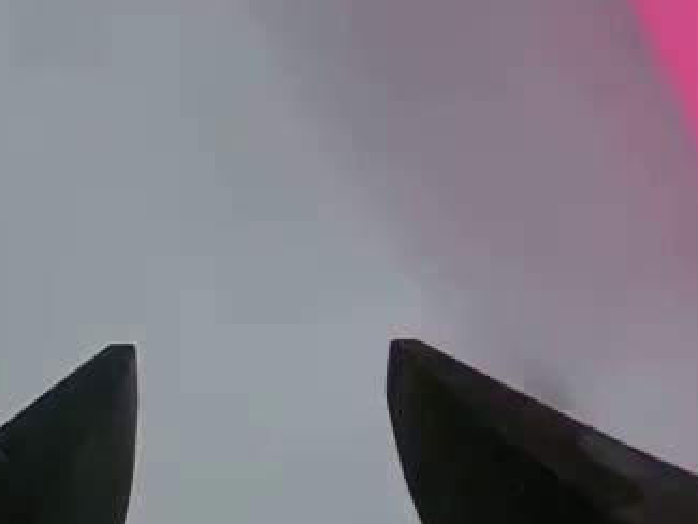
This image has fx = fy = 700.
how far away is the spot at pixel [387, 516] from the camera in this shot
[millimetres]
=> About 279 millimetres
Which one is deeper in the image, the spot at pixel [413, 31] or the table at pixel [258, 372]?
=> The table at pixel [258, 372]
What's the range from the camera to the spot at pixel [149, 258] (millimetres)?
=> About 253 millimetres
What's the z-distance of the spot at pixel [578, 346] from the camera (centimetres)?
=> About 25.4 centimetres
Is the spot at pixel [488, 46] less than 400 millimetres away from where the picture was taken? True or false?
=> True
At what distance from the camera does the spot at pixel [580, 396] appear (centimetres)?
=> About 25.9 centimetres
